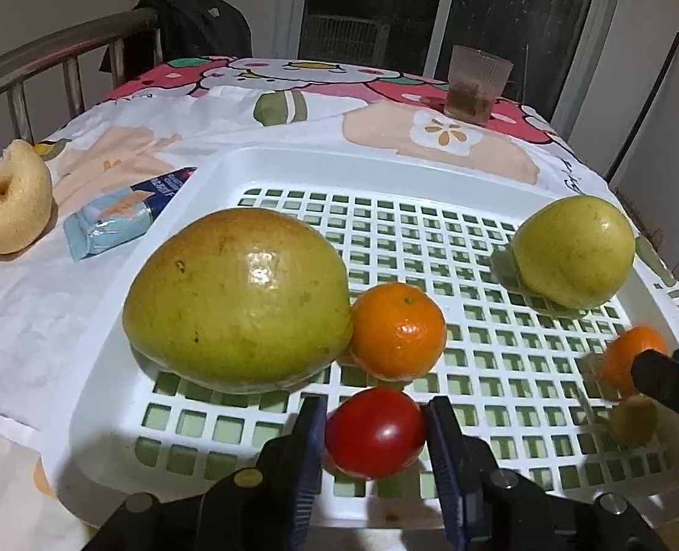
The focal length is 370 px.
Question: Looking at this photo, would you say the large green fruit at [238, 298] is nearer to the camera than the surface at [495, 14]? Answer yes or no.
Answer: yes

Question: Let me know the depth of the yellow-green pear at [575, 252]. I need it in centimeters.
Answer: roughly 16.3 centimeters

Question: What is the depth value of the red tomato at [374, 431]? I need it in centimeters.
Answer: roughly 10.3 centimeters

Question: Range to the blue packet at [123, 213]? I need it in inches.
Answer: roughly 8.3 inches

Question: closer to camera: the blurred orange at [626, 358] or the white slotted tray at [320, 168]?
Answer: the blurred orange

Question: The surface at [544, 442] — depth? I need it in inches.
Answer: roughly 5.1 inches

